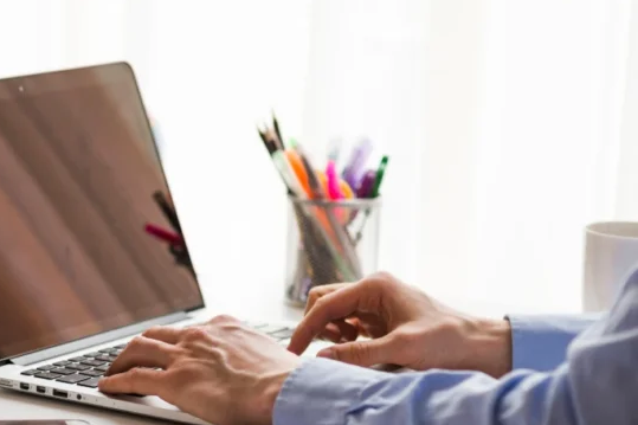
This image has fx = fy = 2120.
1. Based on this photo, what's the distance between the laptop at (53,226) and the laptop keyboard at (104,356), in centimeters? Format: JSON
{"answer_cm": 12}
